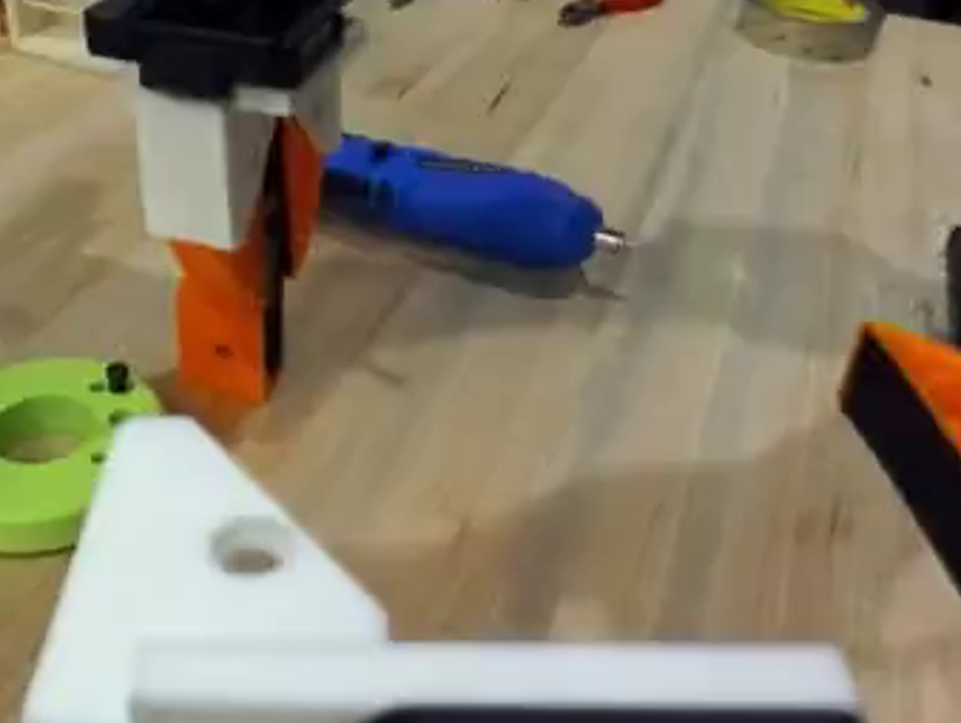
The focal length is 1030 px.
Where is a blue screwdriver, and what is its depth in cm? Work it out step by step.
Pixel: (496, 212)
Endpoints: (464, 250), (484, 167)
Size in pixels = sqrt((484 - 464)**2 + (250 - 167)**2) = 85 px
Actual size ~ 4.2 cm
Distance = focal length * actual size / size in pixels = 1030 * 4.2 / 85 = 50.9 cm
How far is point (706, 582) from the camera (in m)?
0.36
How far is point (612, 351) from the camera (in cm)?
46.8
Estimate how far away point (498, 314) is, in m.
0.49
